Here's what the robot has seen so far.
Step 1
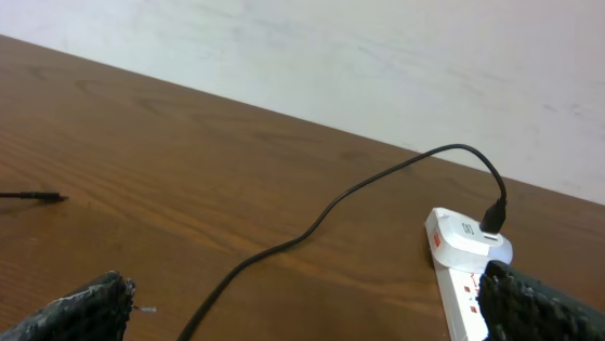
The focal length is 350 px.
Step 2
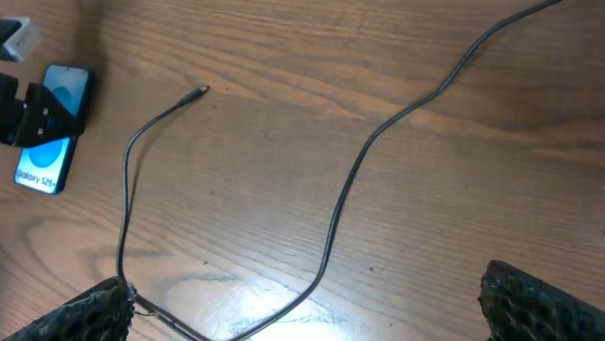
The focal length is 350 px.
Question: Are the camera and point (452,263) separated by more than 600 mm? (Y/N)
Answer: N.

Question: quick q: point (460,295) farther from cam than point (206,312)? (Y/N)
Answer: N.

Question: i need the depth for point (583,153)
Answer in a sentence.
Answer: The camera is separated from point (583,153) by 287 mm.

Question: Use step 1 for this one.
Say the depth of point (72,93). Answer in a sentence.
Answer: The camera is separated from point (72,93) by 516 mm.

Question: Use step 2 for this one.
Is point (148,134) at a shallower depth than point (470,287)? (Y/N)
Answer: N.

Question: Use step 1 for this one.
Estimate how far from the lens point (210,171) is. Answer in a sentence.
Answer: The camera is separated from point (210,171) by 426 mm.

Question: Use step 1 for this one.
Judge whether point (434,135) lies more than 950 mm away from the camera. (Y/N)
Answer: N.

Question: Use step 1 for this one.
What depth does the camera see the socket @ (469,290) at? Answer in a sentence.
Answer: Relative to the camera, the socket @ (469,290) sits at a depth of 314 mm.

